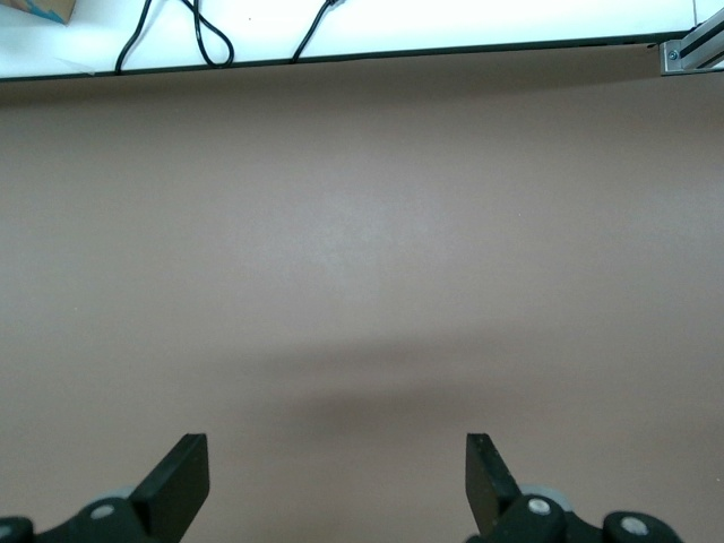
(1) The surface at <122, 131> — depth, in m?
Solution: 0.542 metres or so.
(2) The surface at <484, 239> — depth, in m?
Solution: 0.549 metres or so.
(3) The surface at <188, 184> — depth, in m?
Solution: 0.543 metres or so.
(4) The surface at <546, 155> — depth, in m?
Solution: 0.550 metres or so.
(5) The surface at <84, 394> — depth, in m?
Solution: 0.541 metres or so.
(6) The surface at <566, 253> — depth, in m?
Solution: 0.551 metres or so.
